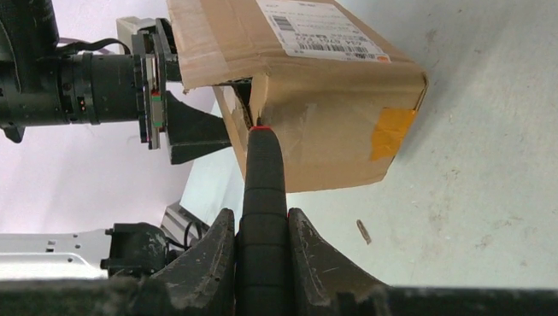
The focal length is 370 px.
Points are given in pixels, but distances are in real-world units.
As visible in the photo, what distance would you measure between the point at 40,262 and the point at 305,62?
0.381 meters

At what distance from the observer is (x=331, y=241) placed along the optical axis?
1.177 feet

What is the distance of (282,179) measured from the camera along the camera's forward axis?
5.91 inches

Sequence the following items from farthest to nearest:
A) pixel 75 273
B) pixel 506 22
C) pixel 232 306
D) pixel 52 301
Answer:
1. pixel 75 273
2. pixel 506 22
3. pixel 232 306
4. pixel 52 301

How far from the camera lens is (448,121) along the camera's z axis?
297 mm

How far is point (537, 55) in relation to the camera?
25.8 centimetres

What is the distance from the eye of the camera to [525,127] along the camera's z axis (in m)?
0.248

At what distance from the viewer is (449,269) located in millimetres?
257

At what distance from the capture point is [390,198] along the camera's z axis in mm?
318

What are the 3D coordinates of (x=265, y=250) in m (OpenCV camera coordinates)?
(-0.004, 0.030, 0.116)

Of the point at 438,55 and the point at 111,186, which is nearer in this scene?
the point at 438,55

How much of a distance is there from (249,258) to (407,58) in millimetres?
203

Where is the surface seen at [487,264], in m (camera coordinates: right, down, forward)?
(0.135, 0.069, 0.238)

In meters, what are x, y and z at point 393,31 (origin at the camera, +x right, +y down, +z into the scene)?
(0.116, -0.129, 0.384)

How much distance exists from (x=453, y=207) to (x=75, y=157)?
2.214ft

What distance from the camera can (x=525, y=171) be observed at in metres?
0.239

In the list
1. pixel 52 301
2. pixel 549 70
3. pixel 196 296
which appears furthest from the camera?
pixel 549 70

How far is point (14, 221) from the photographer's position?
2.153 feet

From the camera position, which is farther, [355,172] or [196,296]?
[355,172]

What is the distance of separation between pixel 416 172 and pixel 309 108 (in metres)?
0.129

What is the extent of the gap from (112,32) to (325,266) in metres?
0.749

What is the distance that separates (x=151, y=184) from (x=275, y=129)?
61.5cm

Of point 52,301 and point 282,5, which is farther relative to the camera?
point 282,5
